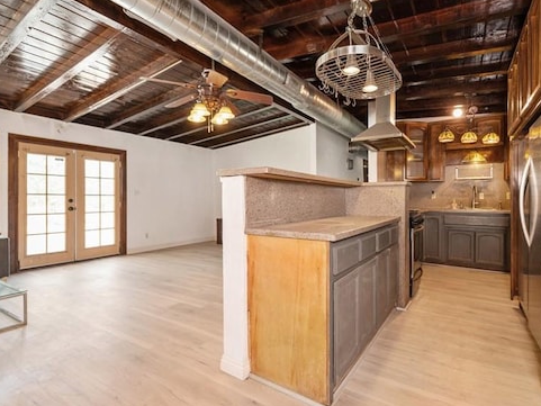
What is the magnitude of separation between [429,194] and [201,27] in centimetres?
493

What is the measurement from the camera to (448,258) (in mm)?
4770

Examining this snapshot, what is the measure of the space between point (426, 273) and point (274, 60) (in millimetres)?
3668

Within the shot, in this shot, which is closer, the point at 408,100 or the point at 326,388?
the point at 326,388

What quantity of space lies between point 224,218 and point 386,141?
258 cm

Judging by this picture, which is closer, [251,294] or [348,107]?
[251,294]

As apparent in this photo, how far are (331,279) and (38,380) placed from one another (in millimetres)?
1962

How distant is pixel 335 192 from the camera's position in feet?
10.4

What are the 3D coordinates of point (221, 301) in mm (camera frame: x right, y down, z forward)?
(-533, 1095, 3420)

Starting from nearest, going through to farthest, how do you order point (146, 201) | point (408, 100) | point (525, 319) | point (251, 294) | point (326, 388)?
point (326, 388) < point (251, 294) < point (525, 319) < point (408, 100) < point (146, 201)

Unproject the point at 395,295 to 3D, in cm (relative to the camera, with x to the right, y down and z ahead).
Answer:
(128, 94, 300)

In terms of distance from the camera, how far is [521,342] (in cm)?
225

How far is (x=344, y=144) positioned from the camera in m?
7.65

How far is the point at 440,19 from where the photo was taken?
8.79 ft

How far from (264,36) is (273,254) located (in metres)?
2.76

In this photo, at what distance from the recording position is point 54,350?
2.44 metres

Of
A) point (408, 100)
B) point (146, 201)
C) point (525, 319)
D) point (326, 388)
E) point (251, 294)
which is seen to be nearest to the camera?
point (326, 388)

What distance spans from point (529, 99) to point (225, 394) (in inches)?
112

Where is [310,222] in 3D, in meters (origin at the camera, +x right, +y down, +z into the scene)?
(0.35, 0.16, 2.51)

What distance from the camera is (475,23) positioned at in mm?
2702

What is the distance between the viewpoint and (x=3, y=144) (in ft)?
16.5

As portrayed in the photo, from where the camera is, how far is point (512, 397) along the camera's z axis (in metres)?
1.64

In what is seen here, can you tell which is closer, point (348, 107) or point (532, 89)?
point (532, 89)
